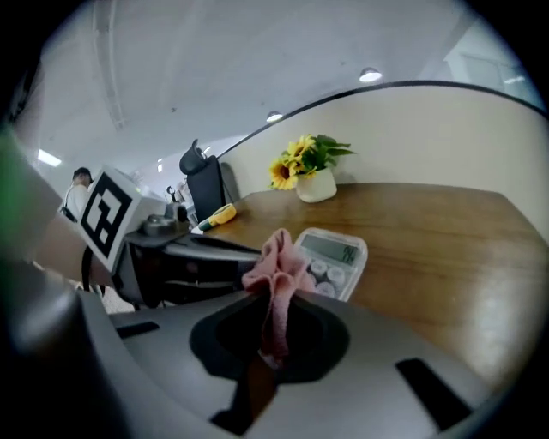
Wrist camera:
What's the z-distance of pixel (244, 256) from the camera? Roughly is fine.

Approx. 0.11 m.

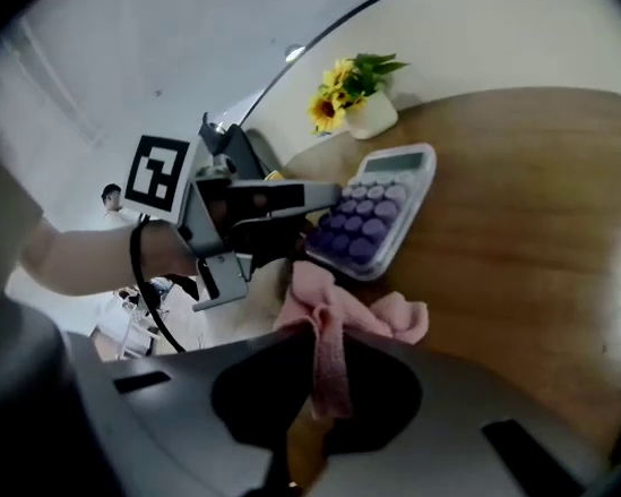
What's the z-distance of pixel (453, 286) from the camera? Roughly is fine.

Approx. 0.09 m.

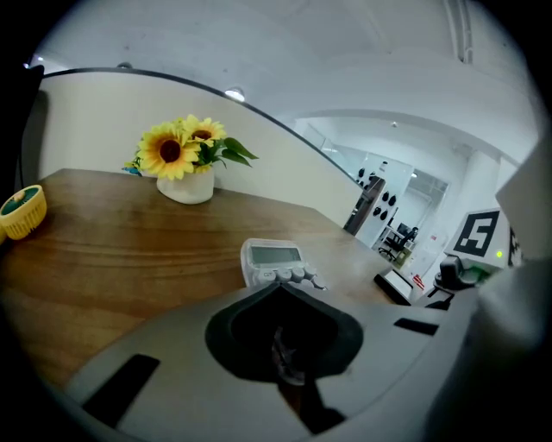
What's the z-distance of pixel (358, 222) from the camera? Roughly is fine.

Approx. 1.49 m.

